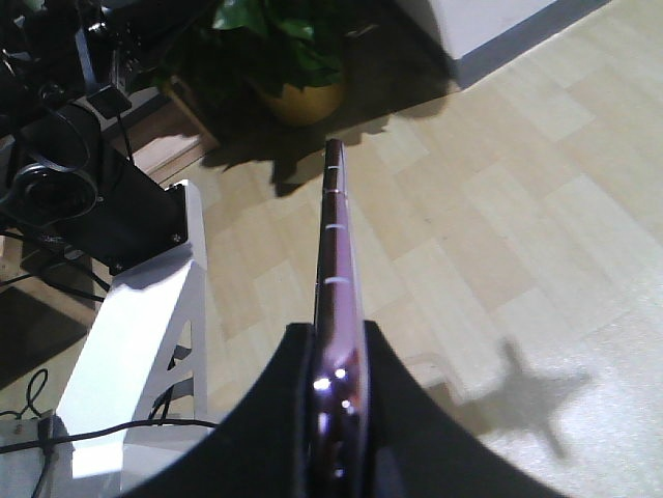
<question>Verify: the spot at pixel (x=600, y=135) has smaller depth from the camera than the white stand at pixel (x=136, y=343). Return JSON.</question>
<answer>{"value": false}</answer>
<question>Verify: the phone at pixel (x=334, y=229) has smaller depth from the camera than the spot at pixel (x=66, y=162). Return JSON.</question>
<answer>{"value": true}</answer>
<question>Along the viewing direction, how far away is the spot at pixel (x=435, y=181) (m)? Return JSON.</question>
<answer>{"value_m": 1.357}</answer>
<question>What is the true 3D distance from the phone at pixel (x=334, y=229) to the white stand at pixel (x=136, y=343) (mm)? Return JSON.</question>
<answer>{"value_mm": 378}</answer>
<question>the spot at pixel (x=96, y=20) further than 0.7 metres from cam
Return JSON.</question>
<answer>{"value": false}</answer>
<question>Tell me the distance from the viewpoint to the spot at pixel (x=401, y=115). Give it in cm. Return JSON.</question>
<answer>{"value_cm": 150.0}</answer>
